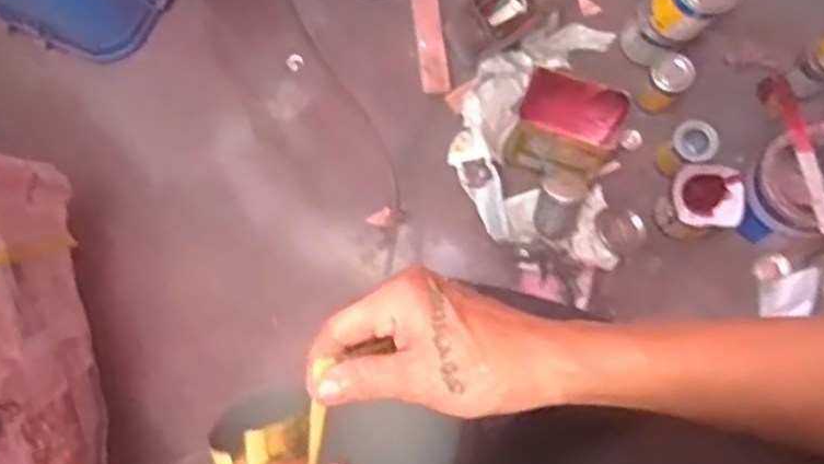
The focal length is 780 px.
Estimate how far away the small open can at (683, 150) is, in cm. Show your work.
Edges: (654, 162), (719, 136)
Physical span ~ 12.6 cm
Apparent span = sqrt((719 - 654)**2 + (162 - 136)**2) = 70 px
Depth = focal length * physical span / apparent span = 780 * 12.6 / 70 = 140.4 cm
